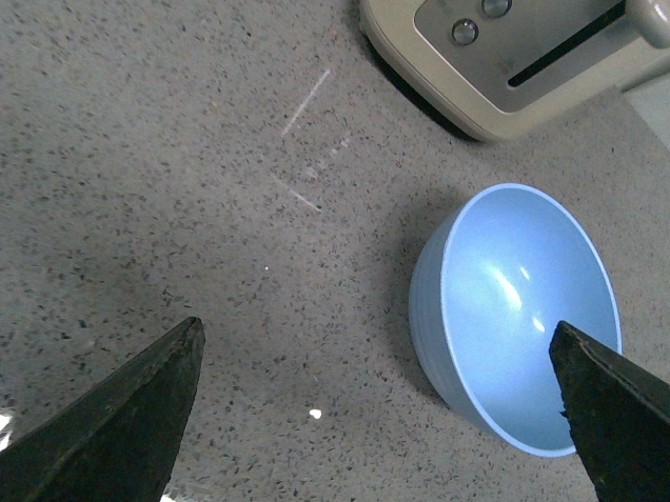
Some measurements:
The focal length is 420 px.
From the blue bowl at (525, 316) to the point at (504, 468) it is 93 millimetres.
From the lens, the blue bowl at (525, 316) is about 271 millimetres away.
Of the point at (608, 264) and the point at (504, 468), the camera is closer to the point at (504, 468).
